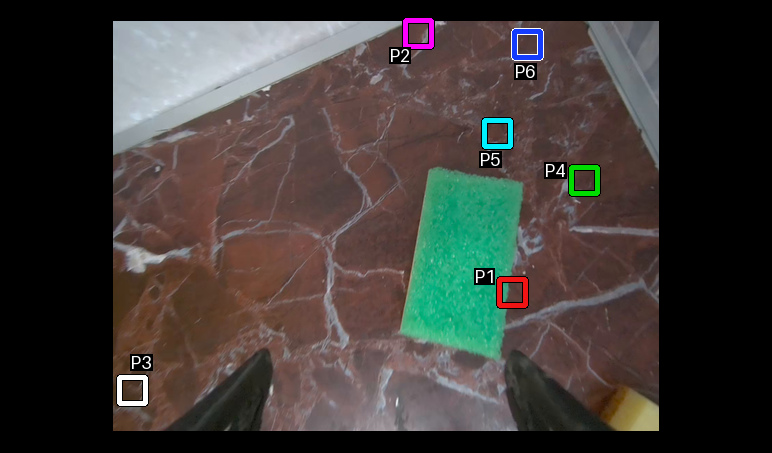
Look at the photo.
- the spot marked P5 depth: 19.4 centimetres
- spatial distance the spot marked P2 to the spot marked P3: 38.7 centimetres
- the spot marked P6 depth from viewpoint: 20.0 centimetres
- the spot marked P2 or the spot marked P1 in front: the spot marked P1
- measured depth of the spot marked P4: 18.4 centimetres
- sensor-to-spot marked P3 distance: 20.0 centimetres
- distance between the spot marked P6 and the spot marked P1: 19.6 centimetres
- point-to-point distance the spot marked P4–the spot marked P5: 7.5 centimetres
